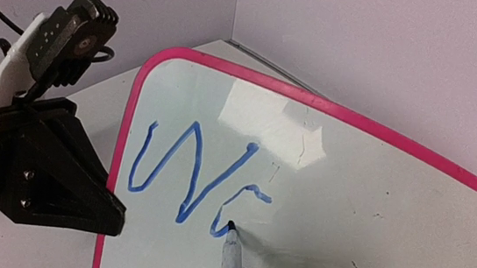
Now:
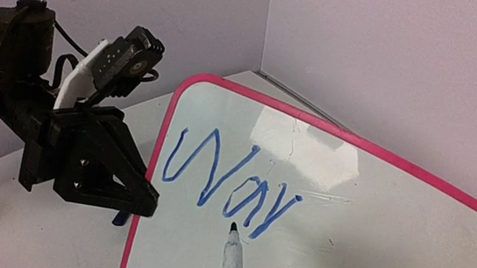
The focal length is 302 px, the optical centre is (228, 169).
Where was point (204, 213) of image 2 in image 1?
[186, 231]
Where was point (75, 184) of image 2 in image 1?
[23, 202]
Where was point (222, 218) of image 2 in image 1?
[209, 238]
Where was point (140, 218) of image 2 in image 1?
[106, 238]
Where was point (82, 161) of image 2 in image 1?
[26, 174]
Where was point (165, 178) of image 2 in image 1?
[132, 187]
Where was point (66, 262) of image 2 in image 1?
out of view
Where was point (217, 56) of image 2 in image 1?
[184, 26]
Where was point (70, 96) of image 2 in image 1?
[5, 92]
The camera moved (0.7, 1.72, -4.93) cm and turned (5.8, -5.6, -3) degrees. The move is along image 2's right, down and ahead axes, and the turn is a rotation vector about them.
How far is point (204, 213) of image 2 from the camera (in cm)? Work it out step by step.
Match in image 1: (186, 231)
Lens distortion: small
Without the rotation = (186, 231) rotated by (-5.8, 5.6, 3) degrees = (211, 261)
Parallax in y = 261 − 213 = 48 px
Pixels from centre = 261 − 169 = 92 px
Depth = (focal length × move down − pixels from centre × move ahead) / parallax = (302 × 1.72 − 92 × (-4.93)) / 48 = (519.44 − (-453.56)) / 48 = 973 / 48 = 20.3 cm
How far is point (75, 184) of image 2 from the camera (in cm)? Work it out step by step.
Match in image 1: (23, 202)
Lens distortion: too large to triangulate
Depth ≈ 21.2 cm
